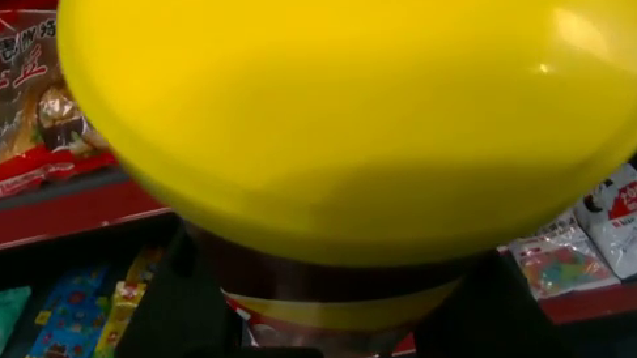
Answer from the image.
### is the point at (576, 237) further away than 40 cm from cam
Yes

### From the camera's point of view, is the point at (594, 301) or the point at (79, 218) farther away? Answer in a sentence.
The point at (594, 301) lies farther out.

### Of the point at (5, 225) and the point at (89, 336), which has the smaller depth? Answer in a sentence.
The closer one is the point at (5, 225).

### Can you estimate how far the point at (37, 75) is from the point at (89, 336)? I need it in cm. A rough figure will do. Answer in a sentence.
It's about 55 cm.

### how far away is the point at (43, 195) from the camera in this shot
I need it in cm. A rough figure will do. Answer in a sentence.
I'd estimate 41 cm.

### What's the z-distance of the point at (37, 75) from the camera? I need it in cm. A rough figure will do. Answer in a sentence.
The depth is 43 cm.

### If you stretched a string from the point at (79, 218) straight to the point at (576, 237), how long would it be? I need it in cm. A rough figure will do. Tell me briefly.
~70 cm

